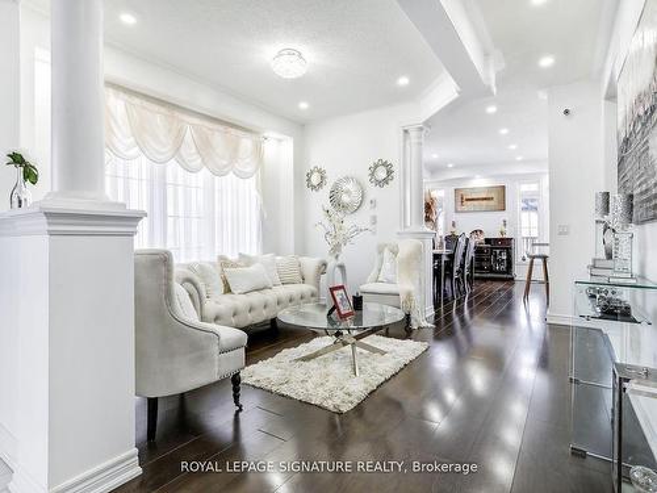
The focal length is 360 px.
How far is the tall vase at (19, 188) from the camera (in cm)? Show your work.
Edge pixels: (19, 167), (19, 208)
True span: about 22.9 cm
Apparent span = 208 - 167 = 41 px
Distance from the camera = focal length * true span / apparent span = 360 * 22.9 / 41 = 201.1 cm
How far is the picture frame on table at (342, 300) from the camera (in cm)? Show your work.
Edge pixels: (341, 284), (341, 319)
True span: about 28.7 cm
Apparent span = 319 - 284 = 35 px
Distance from the camera = focal length * true span / apparent span = 360 * 28.7 / 35 = 295.2 cm
